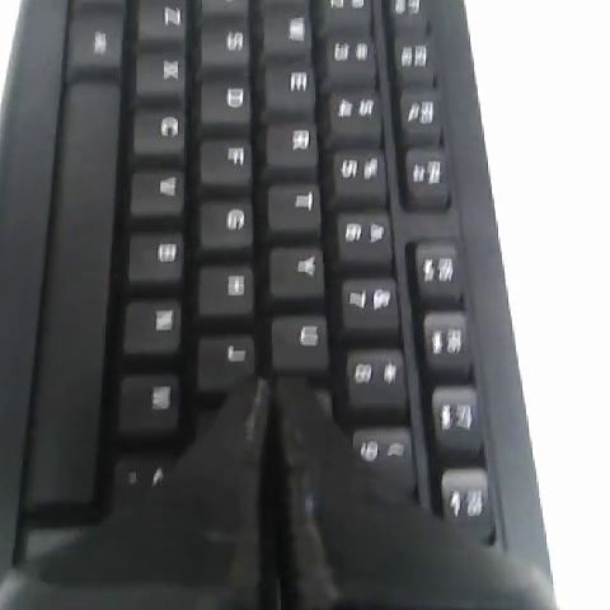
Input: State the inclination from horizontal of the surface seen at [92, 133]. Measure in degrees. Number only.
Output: 6
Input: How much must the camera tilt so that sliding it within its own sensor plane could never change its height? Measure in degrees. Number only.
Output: 16
